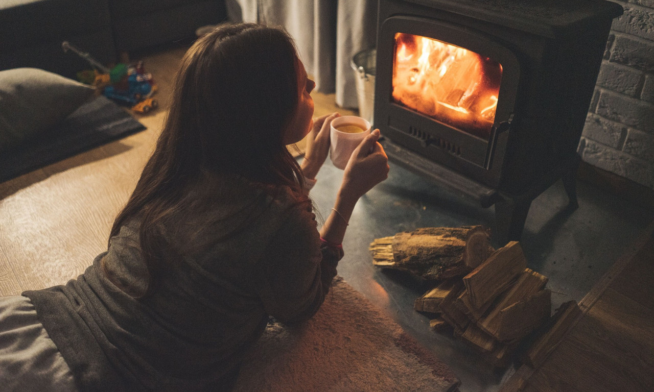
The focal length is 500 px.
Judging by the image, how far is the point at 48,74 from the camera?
2088 mm

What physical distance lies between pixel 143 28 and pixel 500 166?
2275mm

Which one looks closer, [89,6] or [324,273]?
[324,273]

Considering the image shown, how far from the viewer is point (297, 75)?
834mm

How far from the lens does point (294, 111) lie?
856 mm

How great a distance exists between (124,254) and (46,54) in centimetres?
201

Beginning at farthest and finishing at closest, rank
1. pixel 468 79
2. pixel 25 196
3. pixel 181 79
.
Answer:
pixel 25 196 → pixel 468 79 → pixel 181 79

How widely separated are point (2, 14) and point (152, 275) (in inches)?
80.9

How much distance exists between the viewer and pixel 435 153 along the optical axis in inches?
63.0

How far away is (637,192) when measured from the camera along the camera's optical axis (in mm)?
1712

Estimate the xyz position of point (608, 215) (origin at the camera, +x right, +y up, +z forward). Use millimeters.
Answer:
(940, -64, 1677)

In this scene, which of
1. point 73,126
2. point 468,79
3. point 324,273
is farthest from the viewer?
point 73,126

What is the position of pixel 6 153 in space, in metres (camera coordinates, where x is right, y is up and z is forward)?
(-1.29, 0.17, 2.03)

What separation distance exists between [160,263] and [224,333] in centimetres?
19

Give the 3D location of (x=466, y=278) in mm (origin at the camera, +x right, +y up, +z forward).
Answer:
(340, -203, 1226)

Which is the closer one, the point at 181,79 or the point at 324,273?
the point at 181,79

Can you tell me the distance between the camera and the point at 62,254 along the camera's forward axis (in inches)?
61.3

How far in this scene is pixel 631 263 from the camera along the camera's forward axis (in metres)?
1.49

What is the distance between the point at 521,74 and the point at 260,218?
798mm

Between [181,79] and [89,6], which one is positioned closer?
[181,79]

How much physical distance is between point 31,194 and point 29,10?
1.03 meters

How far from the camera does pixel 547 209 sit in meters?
1.71

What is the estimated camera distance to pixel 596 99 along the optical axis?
65.7 inches
